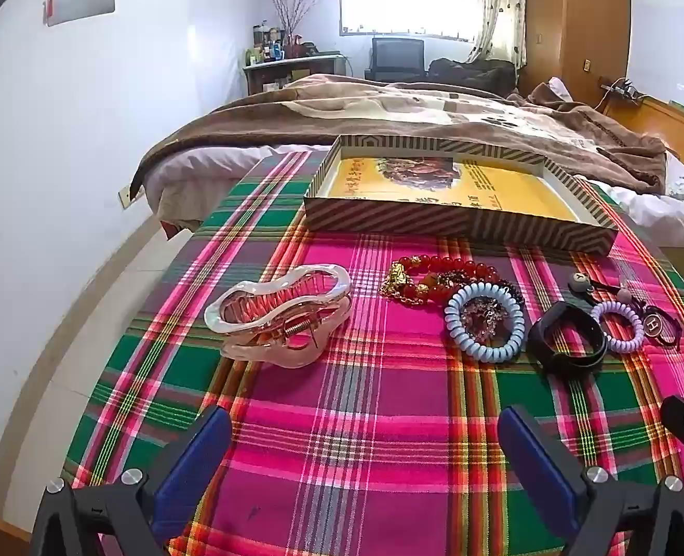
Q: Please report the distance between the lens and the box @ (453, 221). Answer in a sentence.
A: The box @ (453, 221) has a depth from the camera of 26.9 cm.
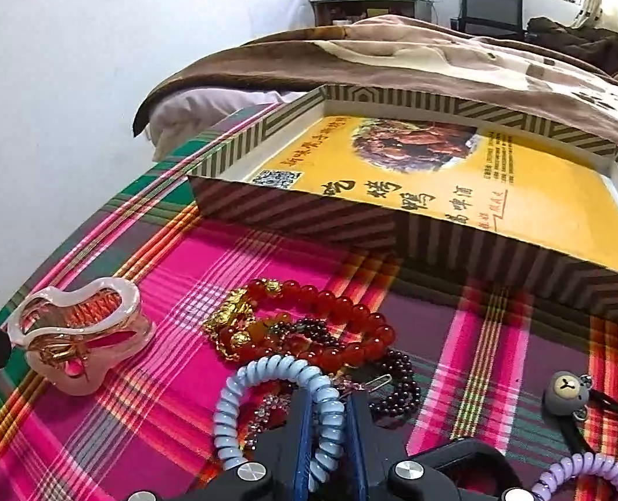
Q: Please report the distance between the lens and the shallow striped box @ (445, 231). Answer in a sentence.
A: The shallow striped box @ (445, 231) has a depth from the camera of 16.7 cm.
